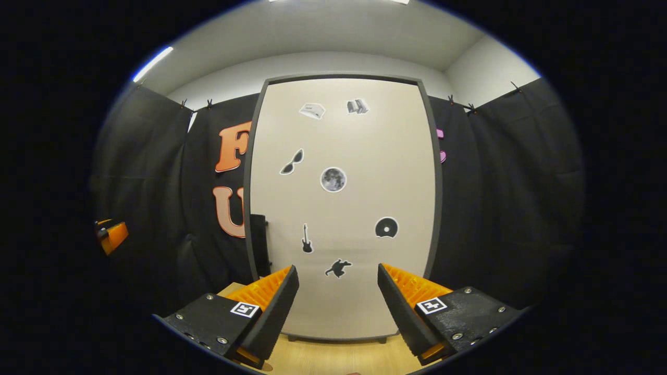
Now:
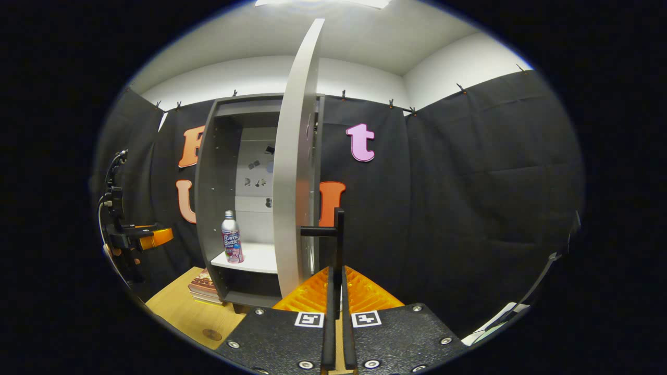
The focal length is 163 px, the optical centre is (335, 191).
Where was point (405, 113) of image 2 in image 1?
[466, 110]
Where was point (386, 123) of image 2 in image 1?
[452, 121]
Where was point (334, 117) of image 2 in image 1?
hidden
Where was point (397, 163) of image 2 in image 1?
[468, 165]
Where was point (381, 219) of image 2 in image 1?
[455, 227]
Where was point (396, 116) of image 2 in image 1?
[459, 113]
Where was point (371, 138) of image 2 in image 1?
[441, 137]
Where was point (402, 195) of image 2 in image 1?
[474, 200]
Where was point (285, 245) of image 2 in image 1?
moved
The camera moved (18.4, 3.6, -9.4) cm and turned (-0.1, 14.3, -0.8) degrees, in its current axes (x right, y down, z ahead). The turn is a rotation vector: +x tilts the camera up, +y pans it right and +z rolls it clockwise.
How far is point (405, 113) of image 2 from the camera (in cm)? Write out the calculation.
In image 1: (466, 110)
Lens distortion: too large to triangulate
Estimated depth ≈ 108.5 cm
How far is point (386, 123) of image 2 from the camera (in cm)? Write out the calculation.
In image 1: (452, 121)
Lens distortion: too large to triangulate
Estimated depth ≈ 100.8 cm
